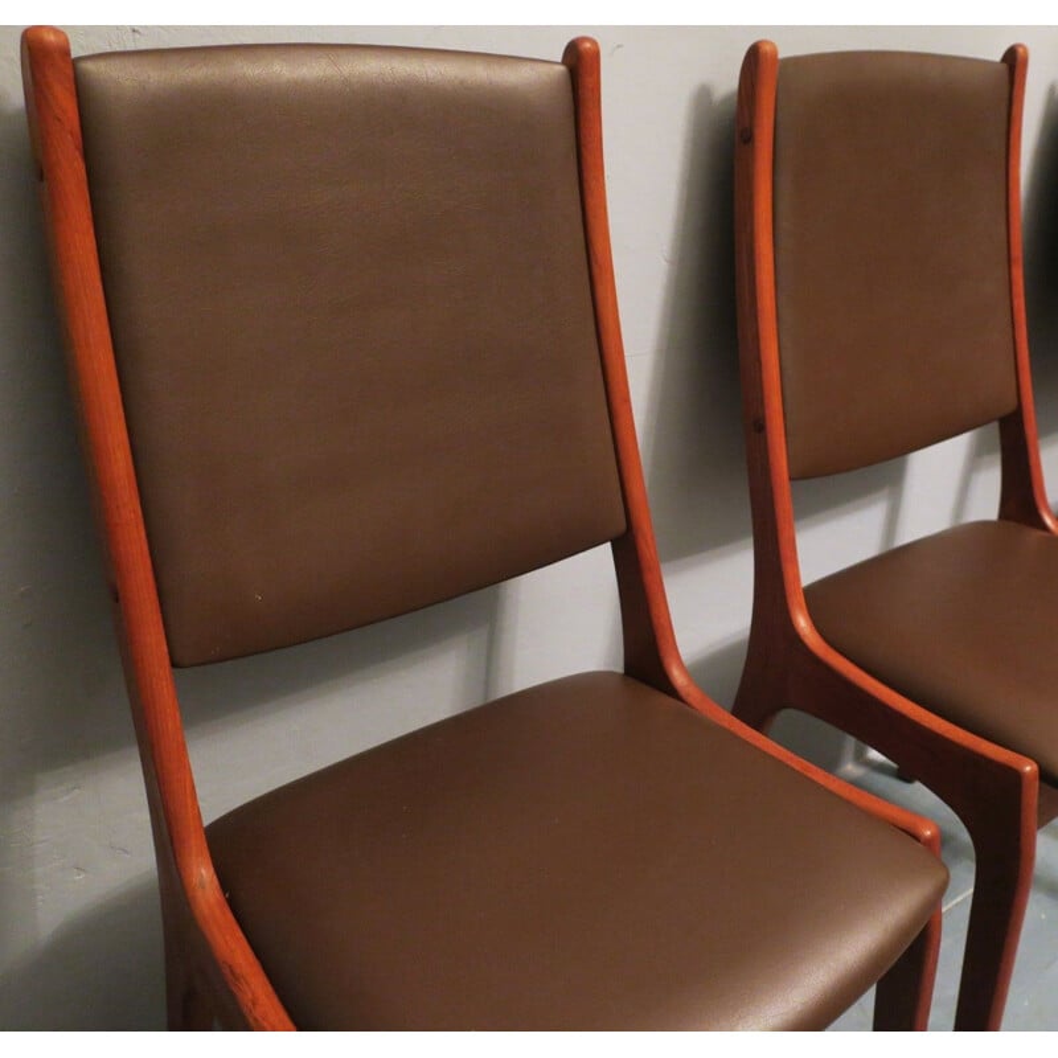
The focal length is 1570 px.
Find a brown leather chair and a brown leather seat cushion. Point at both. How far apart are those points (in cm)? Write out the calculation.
Brown leather chair: pixel (405, 472), depth ≈ 107.5 cm
Brown leather seat cushion: pixel (568, 874), depth ≈ 101.1 cm
Gap across the image ≈ 28.4 cm
Depth gap = 107.5 - 101.1 = 6.4 cm
Total distance = sqrt(gap across the image^2 + depth gap^2) = sqrt(28.4^2 + 6.4^2) = 29.1 cm
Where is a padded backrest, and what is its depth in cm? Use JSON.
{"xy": [345, 331], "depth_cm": 102.9}
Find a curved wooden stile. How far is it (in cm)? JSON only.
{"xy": [134, 566], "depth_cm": 97.5}
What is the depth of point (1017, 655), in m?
1.255
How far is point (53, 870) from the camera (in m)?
1.184
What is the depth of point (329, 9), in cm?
107.4
